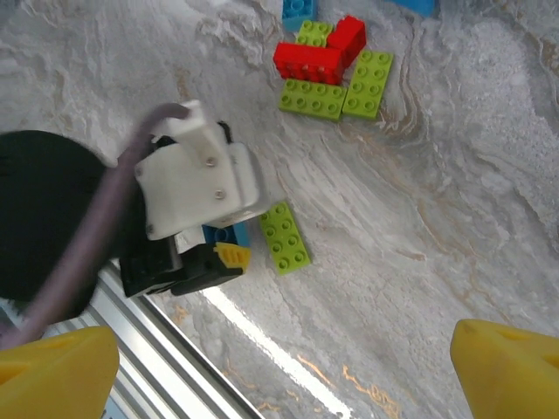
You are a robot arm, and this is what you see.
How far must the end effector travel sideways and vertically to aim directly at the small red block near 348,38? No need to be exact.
right by 61 millimetres, up by 81 millimetres
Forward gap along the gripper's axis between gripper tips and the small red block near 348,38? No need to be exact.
275 millimetres
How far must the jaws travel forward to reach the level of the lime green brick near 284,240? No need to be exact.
205 millimetres
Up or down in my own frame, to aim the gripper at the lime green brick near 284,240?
down
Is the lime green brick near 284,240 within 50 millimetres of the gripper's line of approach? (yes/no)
no
